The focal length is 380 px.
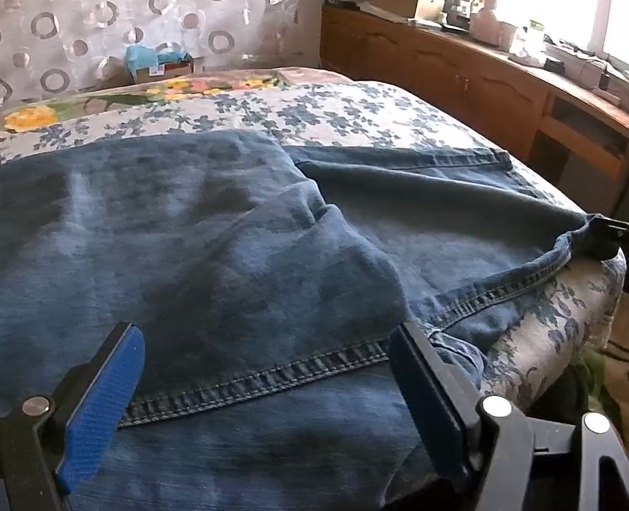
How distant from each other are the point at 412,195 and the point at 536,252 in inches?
4.56

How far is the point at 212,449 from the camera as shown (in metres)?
0.130

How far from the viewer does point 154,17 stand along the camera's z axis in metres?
1.616

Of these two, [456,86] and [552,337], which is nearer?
[552,337]

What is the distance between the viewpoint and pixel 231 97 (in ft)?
1.552

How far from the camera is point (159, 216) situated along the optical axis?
22.0 centimetres

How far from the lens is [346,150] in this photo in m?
0.352

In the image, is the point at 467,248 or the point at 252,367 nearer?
the point at 252,367

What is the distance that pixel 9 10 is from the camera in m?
1.141

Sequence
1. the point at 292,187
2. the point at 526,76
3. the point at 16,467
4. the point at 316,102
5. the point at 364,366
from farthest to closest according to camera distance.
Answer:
the point at 526,76, the point at 316,102, the point at 292,187, the point at 364,366, the point at 16,467

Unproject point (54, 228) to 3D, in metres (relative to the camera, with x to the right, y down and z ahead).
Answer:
(-0.151, -0.014, 0.188)

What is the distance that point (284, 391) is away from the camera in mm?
149

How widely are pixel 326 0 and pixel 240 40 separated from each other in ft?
1.980

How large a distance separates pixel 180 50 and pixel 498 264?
2027mm

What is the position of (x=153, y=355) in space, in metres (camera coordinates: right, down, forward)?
(-0.070, 0.046, 0.157)

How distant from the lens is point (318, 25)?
6.701 feet

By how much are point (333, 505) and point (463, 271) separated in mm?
180

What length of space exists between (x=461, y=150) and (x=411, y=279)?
0.747 ft

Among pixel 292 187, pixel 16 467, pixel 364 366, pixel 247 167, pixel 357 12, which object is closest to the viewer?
pixel 16 467

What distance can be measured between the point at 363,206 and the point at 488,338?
135 millimetres

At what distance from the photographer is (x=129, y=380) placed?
0.095 meters

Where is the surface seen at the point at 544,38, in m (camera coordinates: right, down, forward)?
(1.074, -0.931, 1.293)

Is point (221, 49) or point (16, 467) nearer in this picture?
point (16, 467)
